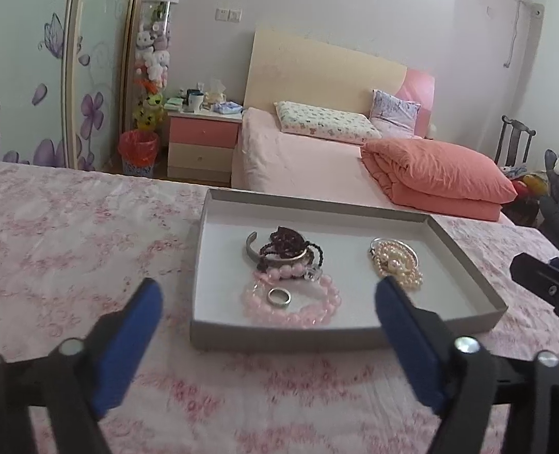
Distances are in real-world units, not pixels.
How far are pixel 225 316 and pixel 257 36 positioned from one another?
208.3 cm

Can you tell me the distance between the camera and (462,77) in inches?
87.05

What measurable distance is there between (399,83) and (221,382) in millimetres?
2458

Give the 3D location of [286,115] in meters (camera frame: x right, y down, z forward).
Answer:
(0.043, -0.664, 1.819)

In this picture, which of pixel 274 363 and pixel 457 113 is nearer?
pixel 274 363

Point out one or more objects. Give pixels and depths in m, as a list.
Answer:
- tray (287, 336): 0.226 m

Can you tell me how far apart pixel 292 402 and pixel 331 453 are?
49 millimetres

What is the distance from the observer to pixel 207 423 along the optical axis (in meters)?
0.179

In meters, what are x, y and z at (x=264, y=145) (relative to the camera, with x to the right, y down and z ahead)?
(-0.077, -0.411, 1.561)

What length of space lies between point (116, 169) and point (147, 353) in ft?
6.586

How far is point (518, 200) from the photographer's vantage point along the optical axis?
192.6 cm

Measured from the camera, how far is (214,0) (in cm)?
170.4

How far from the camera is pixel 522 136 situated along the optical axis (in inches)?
84.40

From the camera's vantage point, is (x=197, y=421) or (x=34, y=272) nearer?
(x=197, y=421)

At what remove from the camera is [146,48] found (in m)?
1.639

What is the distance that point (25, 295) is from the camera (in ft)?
0.695

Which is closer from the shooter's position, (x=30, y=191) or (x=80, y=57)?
(x=30, y=191)

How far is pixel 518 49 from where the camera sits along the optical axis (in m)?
2.078
